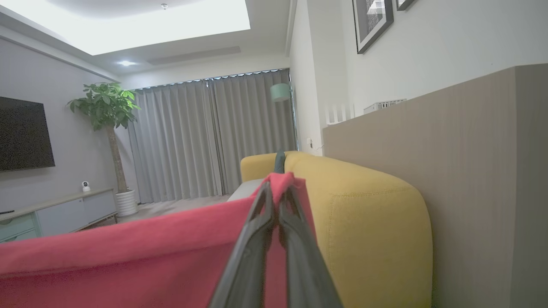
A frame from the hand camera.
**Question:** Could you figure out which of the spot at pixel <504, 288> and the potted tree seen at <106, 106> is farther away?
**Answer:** potted tree seen at <106, 106>

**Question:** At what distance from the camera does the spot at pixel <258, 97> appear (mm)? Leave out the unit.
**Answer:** 3729

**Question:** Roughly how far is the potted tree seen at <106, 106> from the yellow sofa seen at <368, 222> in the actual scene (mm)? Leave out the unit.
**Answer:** 3617

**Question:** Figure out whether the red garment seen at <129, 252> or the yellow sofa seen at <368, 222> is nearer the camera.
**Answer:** red garment

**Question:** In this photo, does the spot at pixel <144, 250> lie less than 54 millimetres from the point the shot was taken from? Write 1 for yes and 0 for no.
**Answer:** 0

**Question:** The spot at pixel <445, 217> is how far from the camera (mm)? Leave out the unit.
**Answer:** 533

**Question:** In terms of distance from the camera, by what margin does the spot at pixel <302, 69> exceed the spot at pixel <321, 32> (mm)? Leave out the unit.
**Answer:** 593

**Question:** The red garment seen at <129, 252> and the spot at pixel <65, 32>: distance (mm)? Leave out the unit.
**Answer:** 3911

